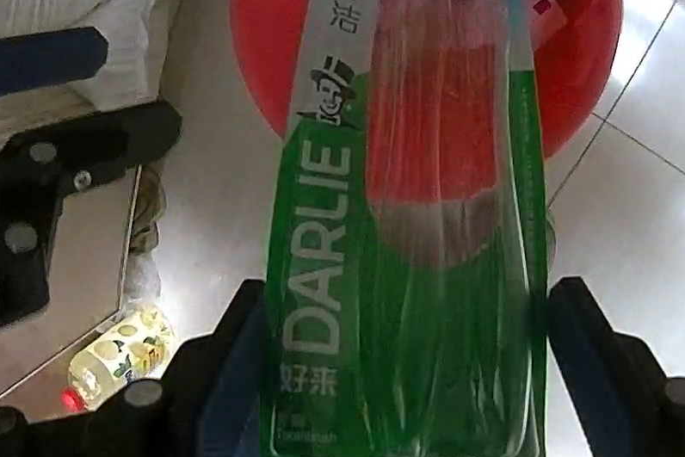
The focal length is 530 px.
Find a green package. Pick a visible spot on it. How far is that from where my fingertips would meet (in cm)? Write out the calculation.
Where the fingertips would meet: pixel (419, 296), depth ~ 12.9 cm
Green package: pixel (403, 367), depth ~ 10.2 cm
Forward = object depth - fingertip depth = 10.2 - 12.9 = -2.7 cm
Right of the fingertips ~ -0.4 cm
Down from the fingertips ~ 0.8 cm
Straight-line distance = sqrt(forward**2 + right**2 + down**2) = sqrt((-2.7)**2 + (-0.4)**2 + 0.8**2) = 2.8 cm
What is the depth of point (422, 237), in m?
0.11
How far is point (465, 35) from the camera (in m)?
0.13
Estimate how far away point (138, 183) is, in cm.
56.2
